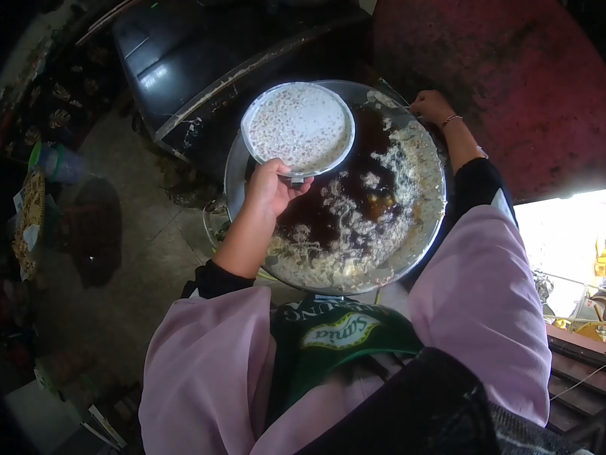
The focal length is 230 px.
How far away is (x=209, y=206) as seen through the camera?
1.455 feet

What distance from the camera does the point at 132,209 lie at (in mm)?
1412

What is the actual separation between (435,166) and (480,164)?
19.7 centimetres

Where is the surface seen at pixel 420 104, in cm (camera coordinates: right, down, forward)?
(24.0, -25.8, 39.1)

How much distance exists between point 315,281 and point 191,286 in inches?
10.05

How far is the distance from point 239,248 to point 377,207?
324 mm

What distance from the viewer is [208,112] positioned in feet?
1.391

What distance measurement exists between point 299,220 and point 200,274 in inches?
9.91

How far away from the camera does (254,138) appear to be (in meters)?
0.397

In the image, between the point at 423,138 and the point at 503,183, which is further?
the point at 423,138

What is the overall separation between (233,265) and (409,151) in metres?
0.469

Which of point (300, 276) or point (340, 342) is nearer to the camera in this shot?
point (340, 342)

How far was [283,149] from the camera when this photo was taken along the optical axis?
0.397m

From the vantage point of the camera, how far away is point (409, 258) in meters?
0.468

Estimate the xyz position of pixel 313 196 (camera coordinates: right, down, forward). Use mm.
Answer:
(23, -69, 508)

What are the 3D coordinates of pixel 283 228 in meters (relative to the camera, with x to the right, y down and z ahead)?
(-0.043, 0.003, 0.510)

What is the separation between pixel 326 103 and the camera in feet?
1.270

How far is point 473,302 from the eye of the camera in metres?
0.195

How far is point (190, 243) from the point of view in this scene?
1.299 meters

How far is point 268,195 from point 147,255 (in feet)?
4.870
